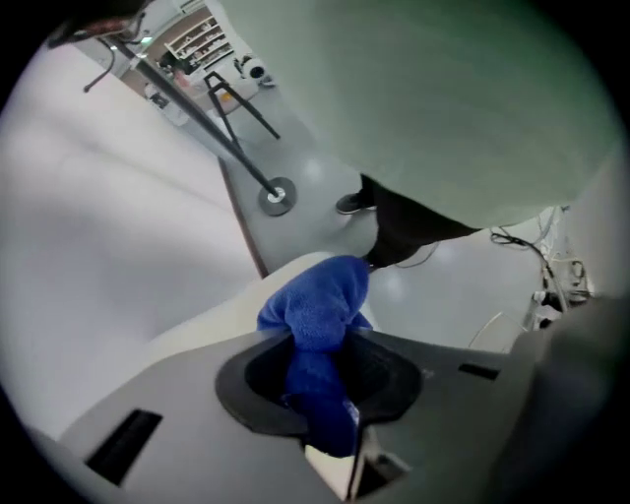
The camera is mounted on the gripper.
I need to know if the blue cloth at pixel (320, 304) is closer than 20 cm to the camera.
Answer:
Yes
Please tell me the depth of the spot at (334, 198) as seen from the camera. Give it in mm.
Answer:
Around 946 mm
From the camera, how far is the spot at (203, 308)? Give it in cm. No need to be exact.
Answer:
Around 40 cm
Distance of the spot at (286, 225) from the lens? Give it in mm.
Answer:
Around 962 mm
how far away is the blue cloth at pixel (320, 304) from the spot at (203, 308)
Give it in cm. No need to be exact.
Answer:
Around 51 cm
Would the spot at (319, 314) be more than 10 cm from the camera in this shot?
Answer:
No
